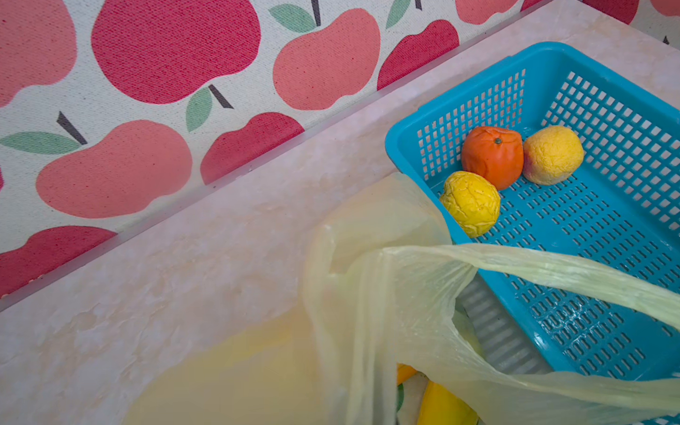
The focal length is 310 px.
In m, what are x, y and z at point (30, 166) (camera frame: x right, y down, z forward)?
(-0.377, -0.055, 0.412)

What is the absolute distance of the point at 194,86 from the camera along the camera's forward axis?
0.428 meters

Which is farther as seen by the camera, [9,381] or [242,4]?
[9,381]

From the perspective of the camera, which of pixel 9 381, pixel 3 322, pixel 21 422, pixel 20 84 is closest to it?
pixel 20 84

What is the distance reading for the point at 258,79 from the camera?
1.508 feet

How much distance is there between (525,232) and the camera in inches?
14.45

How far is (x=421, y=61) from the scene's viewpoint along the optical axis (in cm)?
56.6

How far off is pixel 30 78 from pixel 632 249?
26.62 inches

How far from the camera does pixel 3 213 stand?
0.438 meters

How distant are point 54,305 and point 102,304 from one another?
0.248 ft

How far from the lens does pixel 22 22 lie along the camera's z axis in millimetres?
318

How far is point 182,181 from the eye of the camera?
0.521 meters

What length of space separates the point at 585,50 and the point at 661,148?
10.61 inches

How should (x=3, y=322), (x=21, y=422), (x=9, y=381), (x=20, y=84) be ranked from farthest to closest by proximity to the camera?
1. (x=3, y=322)
2. (x=9, y=381)
3. (x=21, y=422)
4. (x=20, y=84)

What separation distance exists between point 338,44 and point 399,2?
0.114 m

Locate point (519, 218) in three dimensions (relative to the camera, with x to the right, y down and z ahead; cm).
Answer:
(22.4, 0.7, 37.7)

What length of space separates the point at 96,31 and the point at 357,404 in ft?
1.437

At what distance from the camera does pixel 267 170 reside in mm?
506

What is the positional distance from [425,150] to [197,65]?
1.021ft

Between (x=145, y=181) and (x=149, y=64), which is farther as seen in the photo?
(x=145, y=181)

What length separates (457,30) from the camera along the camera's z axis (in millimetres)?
553

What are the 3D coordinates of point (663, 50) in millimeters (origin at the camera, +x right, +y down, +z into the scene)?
(510, -238, 446)
